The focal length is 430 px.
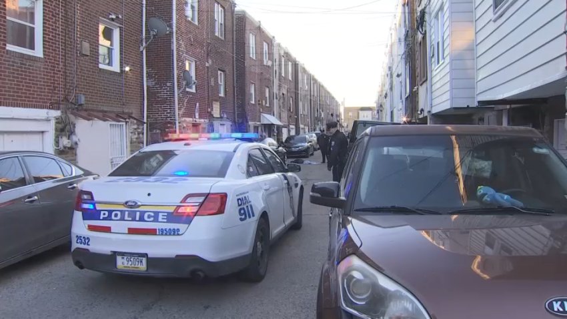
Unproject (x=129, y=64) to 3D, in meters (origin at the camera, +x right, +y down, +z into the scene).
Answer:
(-4.62, -2.86, 12.90)

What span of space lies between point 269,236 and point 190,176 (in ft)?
4.16

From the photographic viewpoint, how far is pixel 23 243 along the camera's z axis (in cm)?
495

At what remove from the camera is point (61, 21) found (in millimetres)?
9875

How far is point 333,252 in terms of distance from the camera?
265cm

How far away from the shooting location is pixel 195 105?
17.6 metres

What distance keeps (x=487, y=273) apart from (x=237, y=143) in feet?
12.9

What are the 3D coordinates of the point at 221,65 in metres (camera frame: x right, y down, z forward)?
(-3.03, -4.60, 21.08)

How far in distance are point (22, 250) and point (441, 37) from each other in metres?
10.9

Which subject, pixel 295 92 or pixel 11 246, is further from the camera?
pixel 295 92

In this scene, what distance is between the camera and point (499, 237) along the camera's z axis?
7.25ft

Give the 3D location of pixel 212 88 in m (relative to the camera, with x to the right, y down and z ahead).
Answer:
(-3.27, -3.27, 19.77)

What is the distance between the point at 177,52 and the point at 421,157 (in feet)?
46.9

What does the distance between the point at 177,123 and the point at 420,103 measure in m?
9.44

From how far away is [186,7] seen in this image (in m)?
17.0

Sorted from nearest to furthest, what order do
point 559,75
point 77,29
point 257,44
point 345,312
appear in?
point 345,312 < point 559,75 < point 77,29 < point 257,44

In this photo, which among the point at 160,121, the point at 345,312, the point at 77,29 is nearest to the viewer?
the point at 345,312

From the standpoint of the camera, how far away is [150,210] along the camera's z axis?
3.94 m

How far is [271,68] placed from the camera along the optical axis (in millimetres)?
32406

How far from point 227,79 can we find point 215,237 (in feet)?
61.6

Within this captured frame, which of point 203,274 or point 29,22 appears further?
point 29,22

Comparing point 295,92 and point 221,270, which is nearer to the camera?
point 221,270

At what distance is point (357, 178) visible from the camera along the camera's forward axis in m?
3.08
